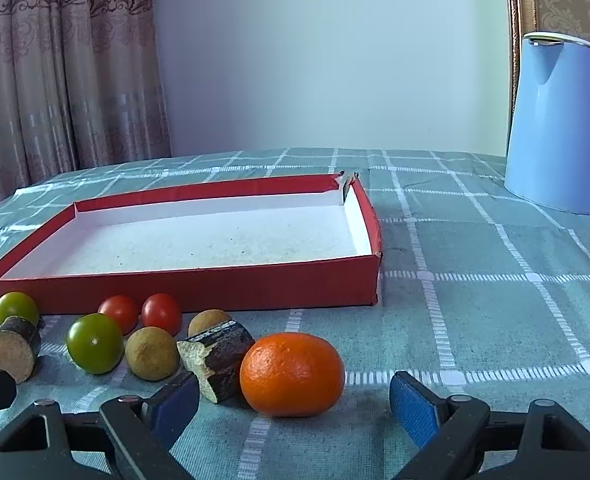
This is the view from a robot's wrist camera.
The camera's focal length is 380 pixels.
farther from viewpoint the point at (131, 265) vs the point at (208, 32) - The point at (208, 32)
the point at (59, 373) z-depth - 18.7 centimeters
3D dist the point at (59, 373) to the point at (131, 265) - 13.6 centimeters
